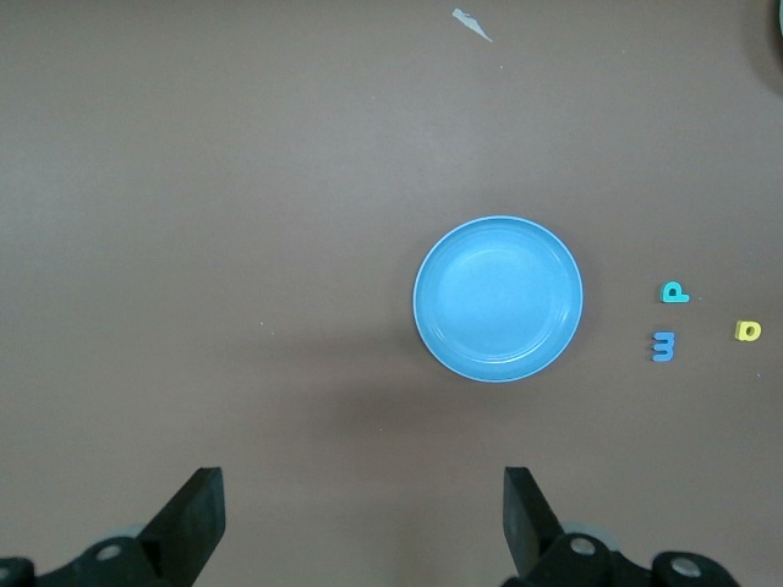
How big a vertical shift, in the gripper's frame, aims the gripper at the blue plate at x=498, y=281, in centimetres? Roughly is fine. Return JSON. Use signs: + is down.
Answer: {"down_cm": -5}
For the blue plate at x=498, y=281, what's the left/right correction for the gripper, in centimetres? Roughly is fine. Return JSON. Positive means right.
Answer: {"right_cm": 13}
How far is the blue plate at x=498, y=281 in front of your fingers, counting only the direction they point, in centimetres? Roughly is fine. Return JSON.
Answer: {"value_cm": 41}
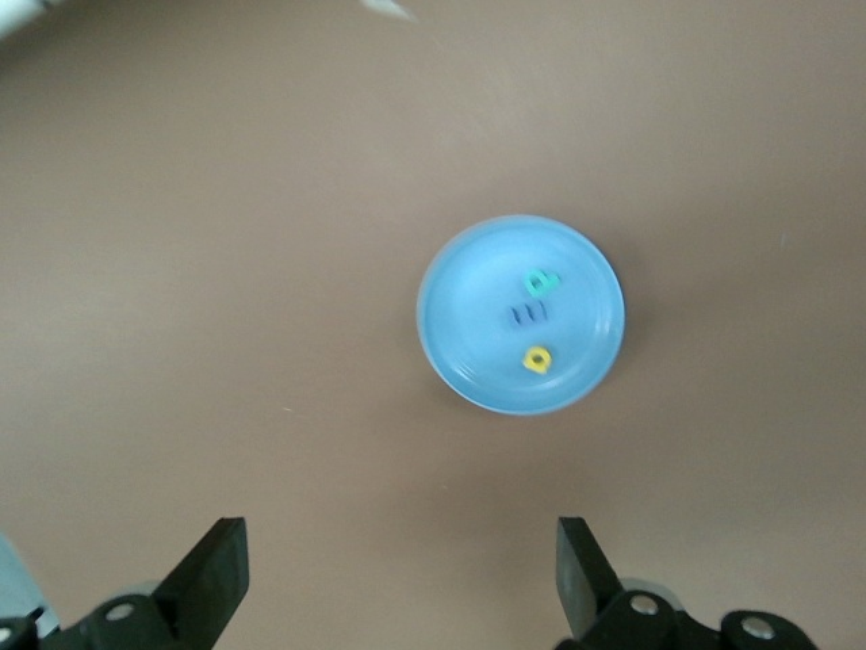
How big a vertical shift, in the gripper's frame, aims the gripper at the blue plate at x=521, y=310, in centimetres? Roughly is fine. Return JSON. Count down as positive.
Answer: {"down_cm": -5}
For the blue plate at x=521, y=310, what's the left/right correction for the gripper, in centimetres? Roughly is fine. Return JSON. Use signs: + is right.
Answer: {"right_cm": 9}
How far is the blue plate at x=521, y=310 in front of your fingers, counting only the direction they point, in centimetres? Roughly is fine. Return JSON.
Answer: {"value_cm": 36}
